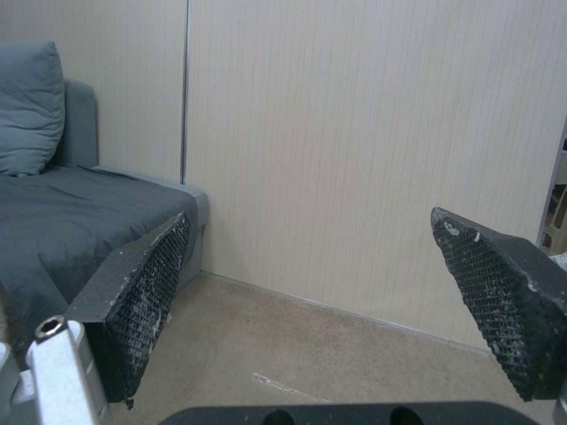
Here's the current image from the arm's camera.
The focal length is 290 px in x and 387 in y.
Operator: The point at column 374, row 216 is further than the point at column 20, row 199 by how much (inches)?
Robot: About 10.7 inches.
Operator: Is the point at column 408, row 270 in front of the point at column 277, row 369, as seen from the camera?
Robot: no
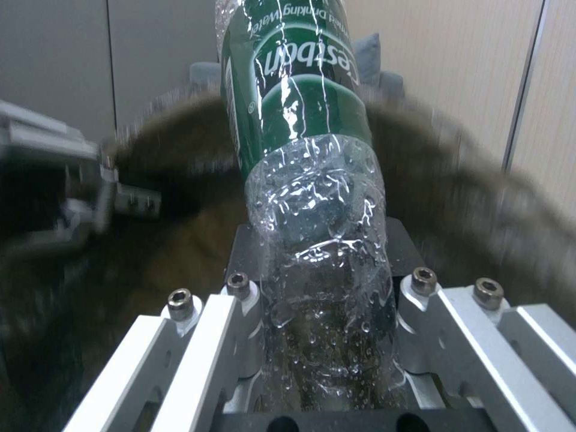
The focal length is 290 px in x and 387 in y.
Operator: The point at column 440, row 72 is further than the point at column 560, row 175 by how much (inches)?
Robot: About 11.1 inches.
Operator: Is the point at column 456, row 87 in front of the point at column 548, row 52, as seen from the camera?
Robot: no
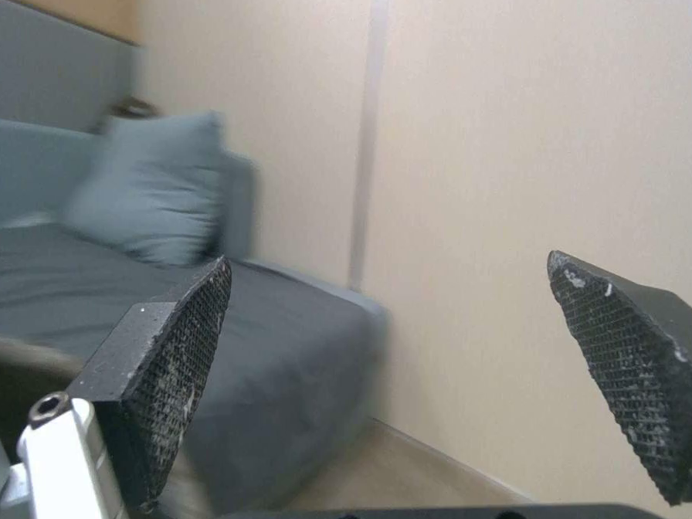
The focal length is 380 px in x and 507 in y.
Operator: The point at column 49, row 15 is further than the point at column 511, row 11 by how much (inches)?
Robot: About 23.2 inches.
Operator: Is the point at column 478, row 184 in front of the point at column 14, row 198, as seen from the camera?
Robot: yes
